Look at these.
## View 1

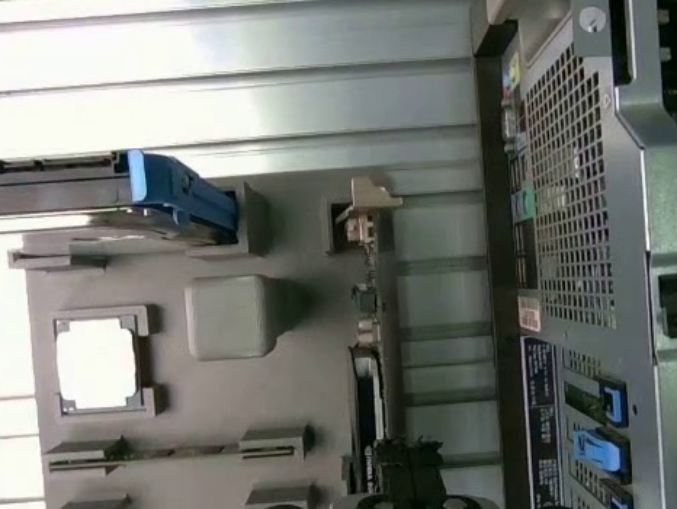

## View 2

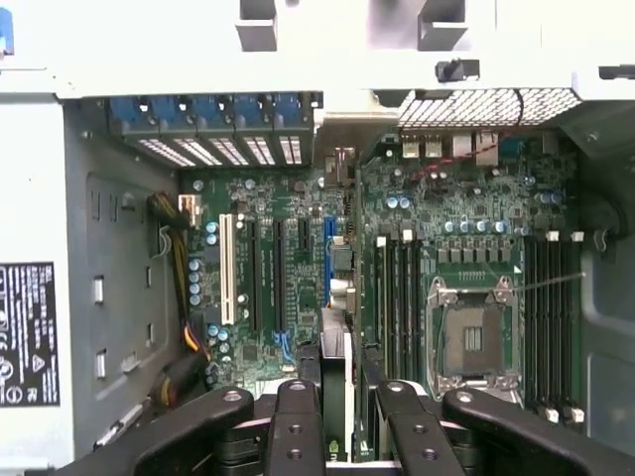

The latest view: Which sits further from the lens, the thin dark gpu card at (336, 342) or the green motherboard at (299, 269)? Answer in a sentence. Between the green motherboard at (299, 269) and the thin dark gpu card at (336, 342), the object deeper in the scene is the green motherboard.
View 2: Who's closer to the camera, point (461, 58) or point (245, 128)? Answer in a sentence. Between point (461, 58) and point (245, 128), the one more in the foreground is point (461, 58).
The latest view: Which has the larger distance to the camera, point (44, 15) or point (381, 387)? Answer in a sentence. Comparing point (44, 15) with point (381, 387), the object at greater depth is point (44, 15).
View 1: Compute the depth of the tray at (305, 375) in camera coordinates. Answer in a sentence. The distance between the lens and the tray at (305, 375) is 337 millimetres.
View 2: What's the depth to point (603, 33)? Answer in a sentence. Point (603, 33) is at a depth of 342 millimetres.
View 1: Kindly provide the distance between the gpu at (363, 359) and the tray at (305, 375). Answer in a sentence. Taking depth into account, the gpu at (363, 359) and the tray at (305, 375) are 81 millimetres apart.
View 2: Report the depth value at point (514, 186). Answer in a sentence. The camera's distance to point (514, 186) comes out to 320 millimetres.
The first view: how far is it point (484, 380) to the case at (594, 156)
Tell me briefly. Straight-line distance, point (484, 380) to the case at (594, 156): 169 millimetres.
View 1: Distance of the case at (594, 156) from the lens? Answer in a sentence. The camera sees the case at (594, 156) at a depth of 210 millimetres.
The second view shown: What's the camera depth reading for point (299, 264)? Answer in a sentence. Seen from the camera, point (299, 264) lies at a depth of 317 millimetres.
